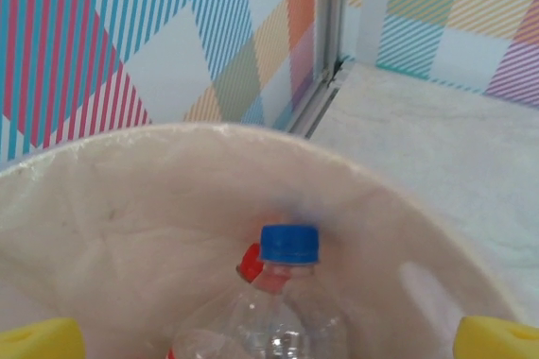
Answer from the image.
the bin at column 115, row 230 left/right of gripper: left
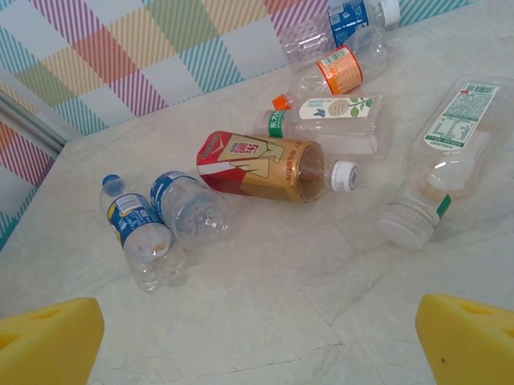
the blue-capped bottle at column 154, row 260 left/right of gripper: left
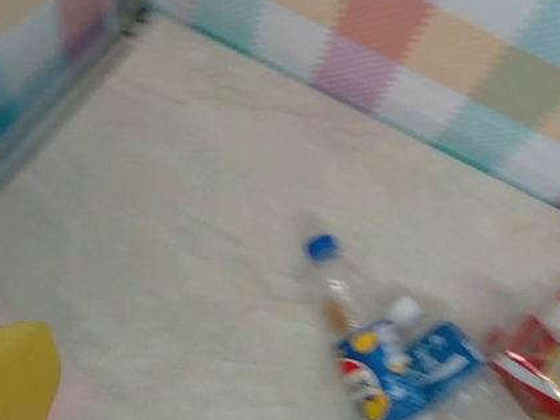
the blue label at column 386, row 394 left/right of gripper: right
